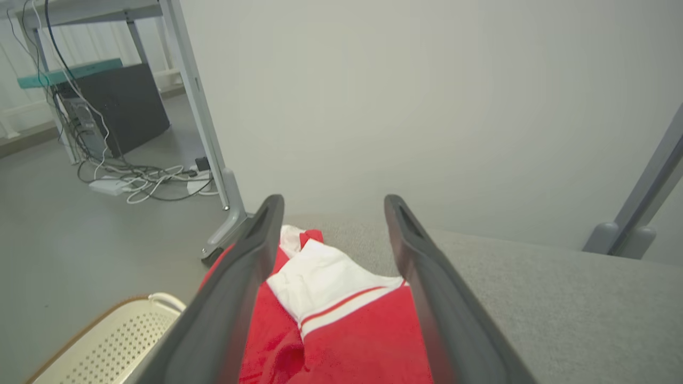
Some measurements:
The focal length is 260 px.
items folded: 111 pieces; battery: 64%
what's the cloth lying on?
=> a grey, fabric-like surface
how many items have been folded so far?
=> 111 pieces
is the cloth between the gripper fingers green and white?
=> no, it's red and white
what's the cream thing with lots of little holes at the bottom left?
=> it's a perforated plastic basket.
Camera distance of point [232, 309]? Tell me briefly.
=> Somewhere near 6.3 centimetres.
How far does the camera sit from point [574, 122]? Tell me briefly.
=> Estimated at 45.8 centimetres.
